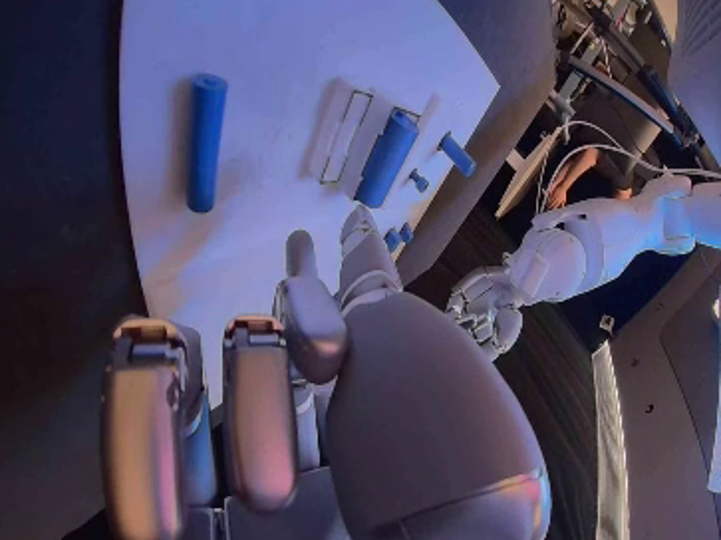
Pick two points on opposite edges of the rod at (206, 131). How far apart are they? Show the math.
Real span: about 5.0 cm
Edge pixels: (202, 211), (210, 75)
Span in pixels = sqrt((210 - 202)^2 + (211 - 75)^2) = 136 px
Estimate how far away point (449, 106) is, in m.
0.236
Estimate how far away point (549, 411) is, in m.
1.511
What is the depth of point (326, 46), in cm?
11.4
